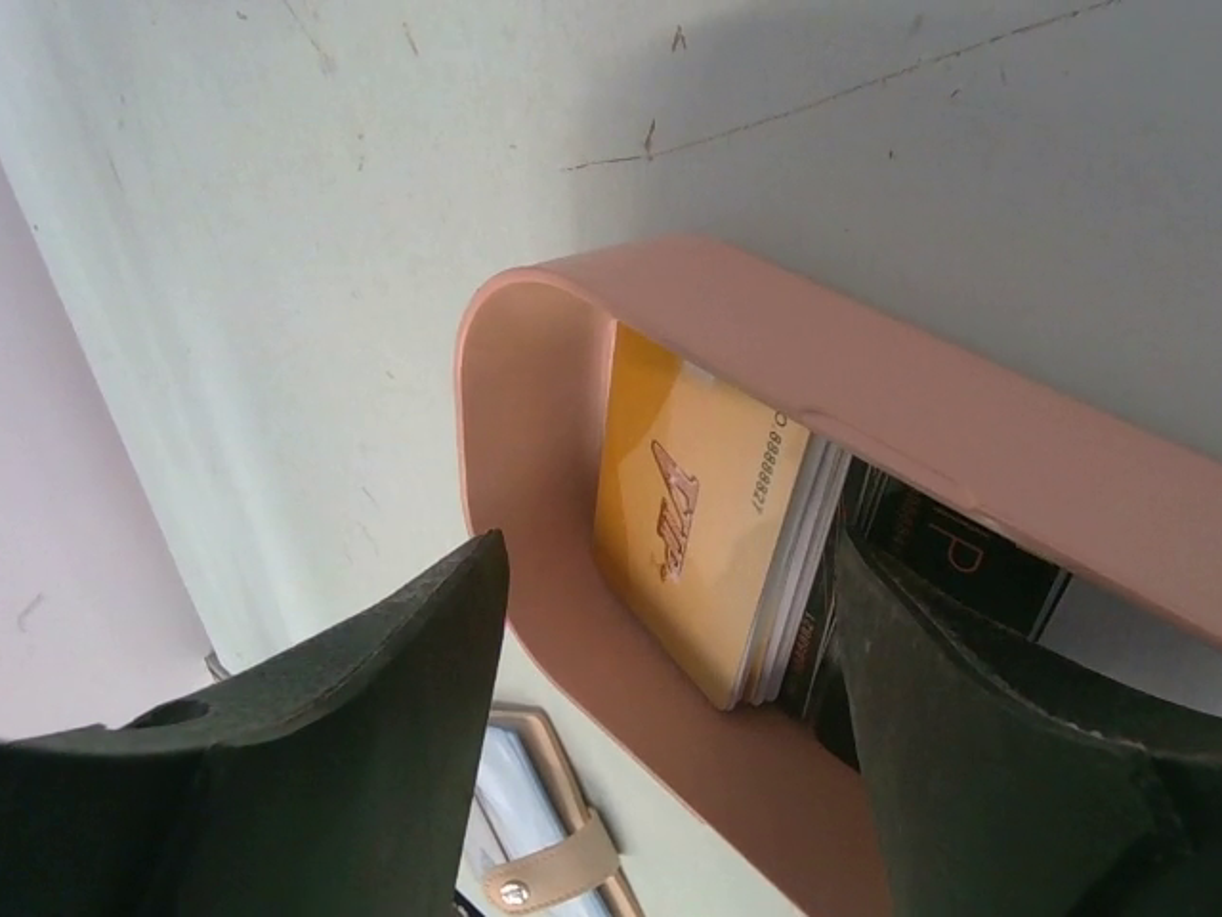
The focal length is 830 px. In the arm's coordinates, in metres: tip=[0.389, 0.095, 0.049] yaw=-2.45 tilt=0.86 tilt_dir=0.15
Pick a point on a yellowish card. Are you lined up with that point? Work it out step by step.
Yellowish card: at (701, 447)
Spot straight below the gripper: (724, 519)
Error right in the picture ~ -0.006 m
Error up in the picture ~ 0.013 m
Picture right, in the arm's axes = (cos(yaw), sin(yaw)) = (cos(-2.45), sin(-2.45)) = (-0.770, -0.638)
Picture up, in the arm's axes = (-sin(yaw), cos(yaw)) = (0.638, -0.770)
Move = error right * picture right + error up * picture up = -0.006 * (-0.770, -0.638) + 0.013 * (0.638, -0.770) = (0.013, -0.006) m
New position = tip + move = (0.389, 0.095) + (0.013, -0.006) = (0.402, 0.089) m
Length of the move = sqrt(0.013**2 + (-0.006)**2) = 0.014 m
Lined up (within 0.02 m)? 0.014 < 0.02, so yes
